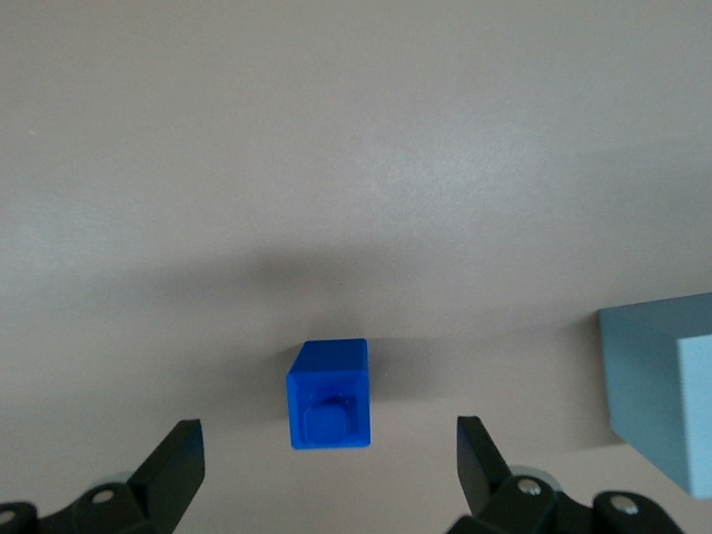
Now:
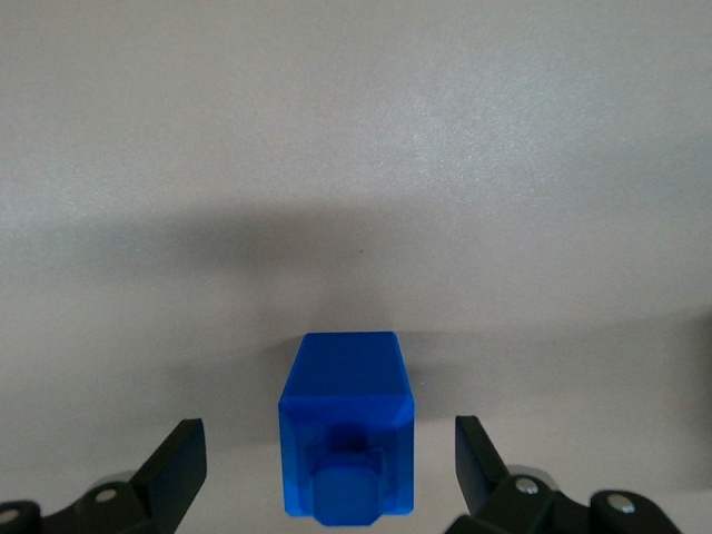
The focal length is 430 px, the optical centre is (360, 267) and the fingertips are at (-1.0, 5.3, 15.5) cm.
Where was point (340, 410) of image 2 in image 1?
[323, 379]
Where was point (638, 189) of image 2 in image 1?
[538, 225]
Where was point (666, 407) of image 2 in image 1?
[558, 388]
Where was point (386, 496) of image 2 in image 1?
[352, 433]
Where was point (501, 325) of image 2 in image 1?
[438, 332]
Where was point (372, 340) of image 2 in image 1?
[348, 344]
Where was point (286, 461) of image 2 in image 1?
[291, 409]
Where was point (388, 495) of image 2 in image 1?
[353, 432]
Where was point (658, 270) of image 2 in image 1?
[547, 291]
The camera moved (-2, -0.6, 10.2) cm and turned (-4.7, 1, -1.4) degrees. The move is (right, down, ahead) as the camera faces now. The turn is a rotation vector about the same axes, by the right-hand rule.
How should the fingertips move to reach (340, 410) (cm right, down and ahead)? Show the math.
Same point in image 1: (323, 379)
Lens distortion: small
Corrected for the turn = (323, 379) rotated by (4.7, -1, 1.4) degrees = (314, 341)
Disparity in y = 341 − 410 = -69 px
Pixels from centre = 341 − 267 = 74 px
Depth = (focal length × move down − pixels from centre × move ahead) ÷ disparity = (430 × (-0.6) − 74 × 10.2) ÷ (-69) = (-258 − 754.8) ÷ (-69) = -1012.8 ÷ (-69) = 14.7 cm
Right of the camera = (x − centre x) × depth ÷ focal length = (340 − 360) × 14.7 ÷ 430 = -0.7 cm
Down from the camera = (y − centre y) × depth ÷ focal length = (410 − 267) × 14.7 ÷ 430 = 4.9 cm
From the fingertips = (right, down, depth) − fingertips = (-0.7, 4.9, 14.7) − (-1.0, 5.3, 15.5) = (0.3, -0.4, -0.8) cm
Between the fingers? yes
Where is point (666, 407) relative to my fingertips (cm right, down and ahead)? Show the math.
Same point in image 1: (558, 388)
Lens distortion: small
Corrected for the turn = (558, 388) rotated by (4.7, -1, 1.4) degrees = (543, 354)
Disparity in x = 543 − 666 = -123 px
Pixels from centre = 543 − 360 = 183 px
Depth = (focal length × move right − pixels from centre × move ahead) ÷ disparity = (430 × (-2) − 183 × 10.2) ÷ (-123) = (-860 − 1866.6) ÷ (-123) = -2726.6 ÷ (-123) = 22.2 cm
Right of the camera ≈ 16.0 cm
Down from the camera ≈ 7.3 cm
From the fingertips = (right, down, depth) − fingertips = (16.0, 7.3, 22.2) − (-1.0, 5.3, 15.5) = (17.0, 2.0, 6.7) cm
Between the fingers? no
